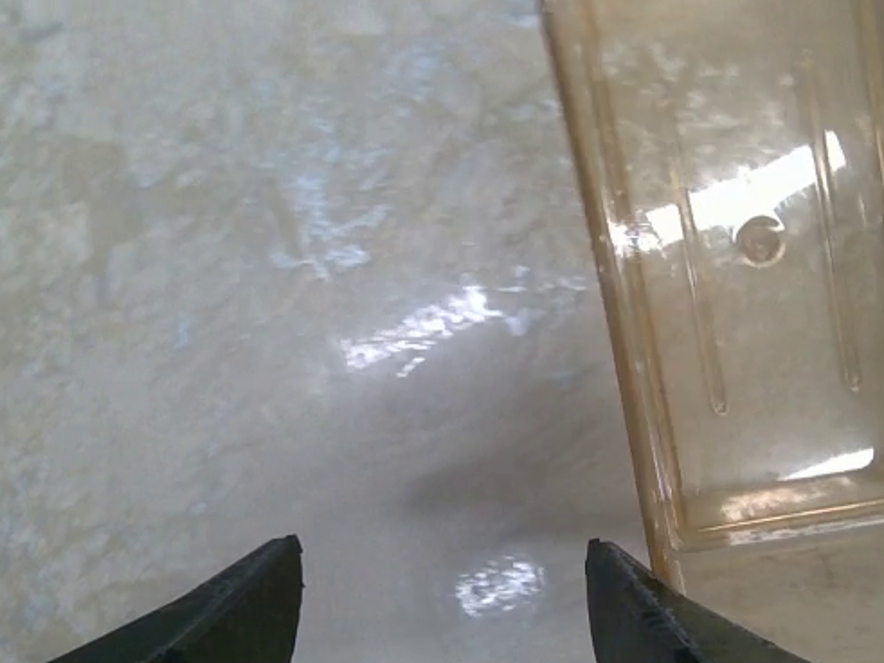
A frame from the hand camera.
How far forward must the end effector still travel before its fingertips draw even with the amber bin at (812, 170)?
Still 7.6 centimeters.
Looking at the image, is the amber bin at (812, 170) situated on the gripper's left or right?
That's right.
